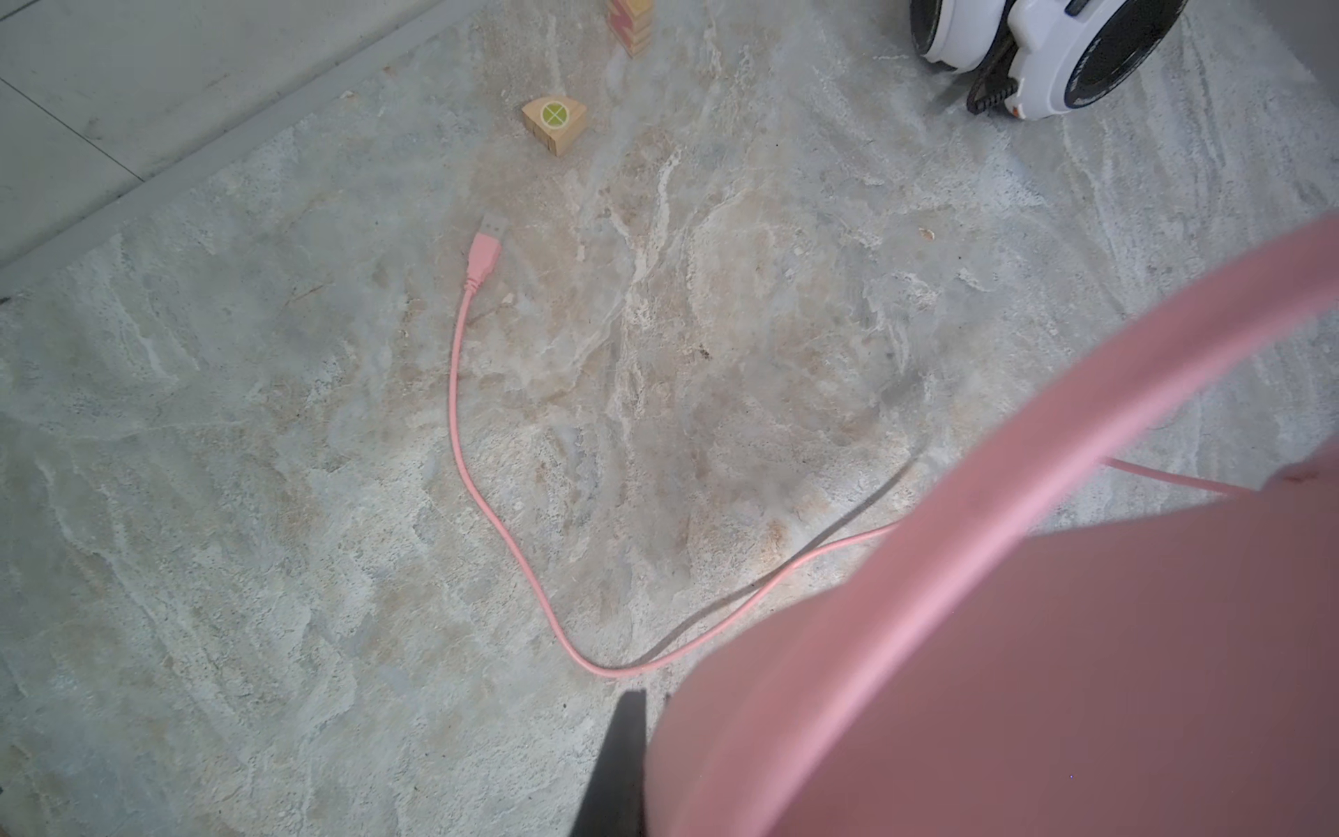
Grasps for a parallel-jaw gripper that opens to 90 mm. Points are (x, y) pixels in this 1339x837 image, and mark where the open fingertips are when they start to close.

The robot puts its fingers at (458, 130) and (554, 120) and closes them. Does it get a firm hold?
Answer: No

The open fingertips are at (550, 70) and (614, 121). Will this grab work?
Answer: No

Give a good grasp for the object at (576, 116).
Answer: [[510, 128], [604, 118]]

